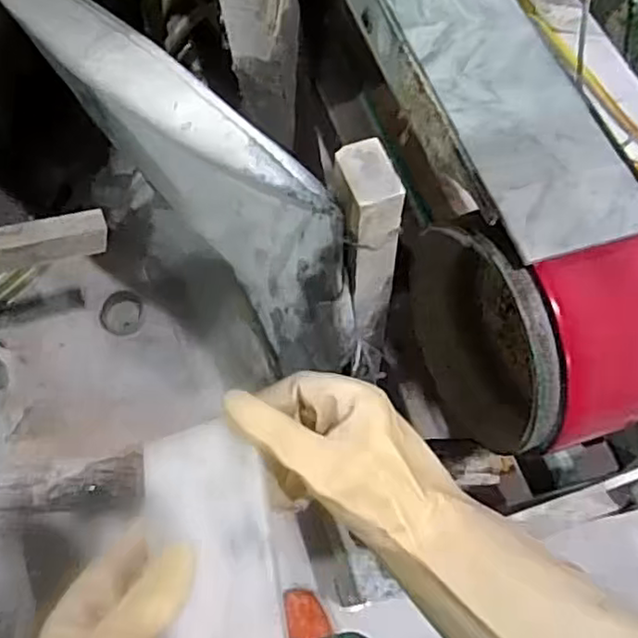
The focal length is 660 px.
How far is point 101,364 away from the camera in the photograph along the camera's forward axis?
4.268 feet

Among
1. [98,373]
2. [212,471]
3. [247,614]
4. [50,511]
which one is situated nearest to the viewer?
[247,614]

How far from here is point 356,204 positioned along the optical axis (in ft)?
2.155

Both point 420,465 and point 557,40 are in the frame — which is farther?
point 557,40

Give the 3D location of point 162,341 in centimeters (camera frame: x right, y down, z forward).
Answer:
(-31.6, 4.3, 132.3)

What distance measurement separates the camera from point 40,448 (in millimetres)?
1215

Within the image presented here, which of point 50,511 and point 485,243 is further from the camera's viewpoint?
point 50,511

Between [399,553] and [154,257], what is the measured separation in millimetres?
1140

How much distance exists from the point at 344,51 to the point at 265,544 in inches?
33.70

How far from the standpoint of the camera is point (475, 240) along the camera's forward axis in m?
0.663

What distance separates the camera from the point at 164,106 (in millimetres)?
784

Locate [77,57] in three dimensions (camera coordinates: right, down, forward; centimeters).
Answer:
(-31.1, -33.6, 81.9)

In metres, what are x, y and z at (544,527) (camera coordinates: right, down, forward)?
(0.304, 0.280, 0.929)

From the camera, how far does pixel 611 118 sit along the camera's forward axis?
1.782 meters

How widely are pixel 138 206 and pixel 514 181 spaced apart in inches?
35.76

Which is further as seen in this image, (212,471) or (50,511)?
(50,511)

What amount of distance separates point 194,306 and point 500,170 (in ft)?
2.552

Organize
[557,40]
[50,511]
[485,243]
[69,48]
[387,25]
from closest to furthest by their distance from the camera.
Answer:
1. [485,243]
2. [387,25]
3. [69,48]
4. [50,511]
5. [557,40]

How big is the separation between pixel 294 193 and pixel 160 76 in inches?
9.07

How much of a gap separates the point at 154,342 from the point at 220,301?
0.205 metres

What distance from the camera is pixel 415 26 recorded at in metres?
0.715

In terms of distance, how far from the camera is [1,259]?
35.99 inches

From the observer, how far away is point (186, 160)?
0.948 m
